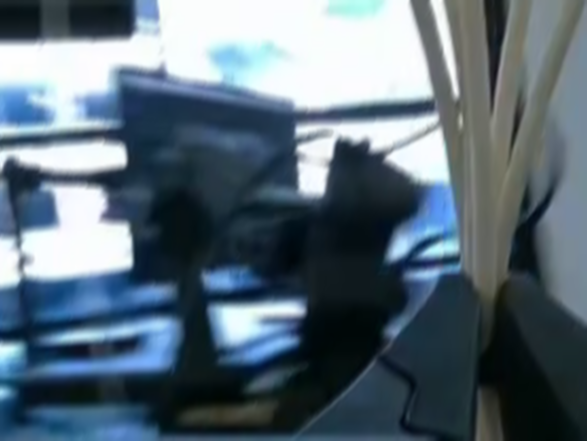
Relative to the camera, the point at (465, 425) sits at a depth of 2.4 in.
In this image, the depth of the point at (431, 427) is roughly 2.4 in.
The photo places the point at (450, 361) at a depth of 2.9 in.
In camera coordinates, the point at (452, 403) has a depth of 2.6 in.
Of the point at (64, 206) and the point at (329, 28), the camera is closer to the point at (64, 206).
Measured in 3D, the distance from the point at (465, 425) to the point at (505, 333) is 1.0 in.
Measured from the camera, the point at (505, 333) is 3.3 in away.
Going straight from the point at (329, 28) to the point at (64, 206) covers 39.4 in.
